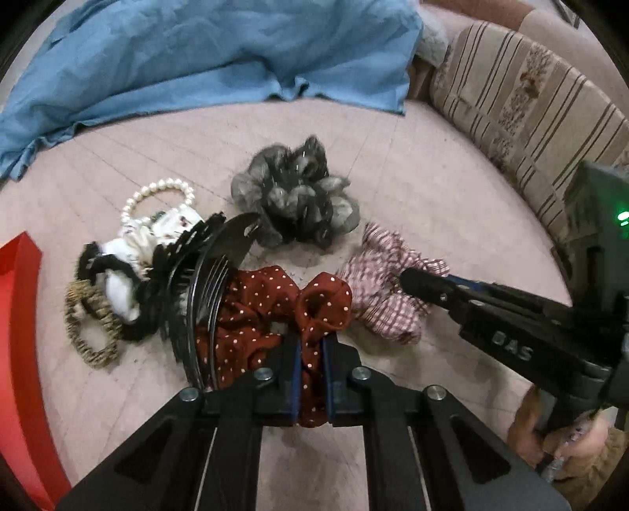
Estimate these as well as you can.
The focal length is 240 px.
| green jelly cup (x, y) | not in this picture |
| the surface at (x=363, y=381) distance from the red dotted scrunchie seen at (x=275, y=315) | 63 mm |
